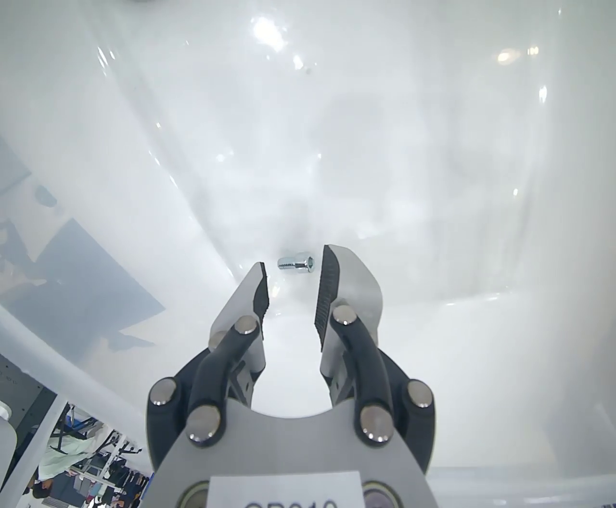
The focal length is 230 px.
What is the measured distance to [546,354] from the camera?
0.555ft

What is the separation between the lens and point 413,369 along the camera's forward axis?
0.697 ft

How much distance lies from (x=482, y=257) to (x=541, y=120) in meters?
0.076

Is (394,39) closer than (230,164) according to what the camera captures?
Yes

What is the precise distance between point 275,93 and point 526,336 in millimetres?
236

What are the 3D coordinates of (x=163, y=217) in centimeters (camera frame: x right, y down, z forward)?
(-9.6, -2.3, 15.8)

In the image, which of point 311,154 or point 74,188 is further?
point 74,188

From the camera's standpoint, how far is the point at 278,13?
0.282 feet

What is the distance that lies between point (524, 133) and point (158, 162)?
0.633 ft

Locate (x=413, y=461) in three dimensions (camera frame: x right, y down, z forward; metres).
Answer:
(0.026, 0.048, 0.051)

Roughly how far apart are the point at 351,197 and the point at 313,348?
149 mm

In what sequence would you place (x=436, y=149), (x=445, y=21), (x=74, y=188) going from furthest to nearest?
(x=74, y=188)
(x=436, y=149)
(x=445, y=21)

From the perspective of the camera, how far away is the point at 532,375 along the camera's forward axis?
0.185 metres

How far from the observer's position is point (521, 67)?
8.5cm

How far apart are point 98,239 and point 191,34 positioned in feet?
0.555

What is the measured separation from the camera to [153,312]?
0.754 feet

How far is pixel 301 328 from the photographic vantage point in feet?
0.664

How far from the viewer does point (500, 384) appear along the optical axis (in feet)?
0.658

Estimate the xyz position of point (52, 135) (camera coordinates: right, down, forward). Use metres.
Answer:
(-0.159, -0.074, 0.134)

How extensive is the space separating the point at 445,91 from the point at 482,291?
12.6cm

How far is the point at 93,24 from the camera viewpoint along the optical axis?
95 mm

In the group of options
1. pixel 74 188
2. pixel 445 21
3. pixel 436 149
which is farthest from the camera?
pixel 74 188
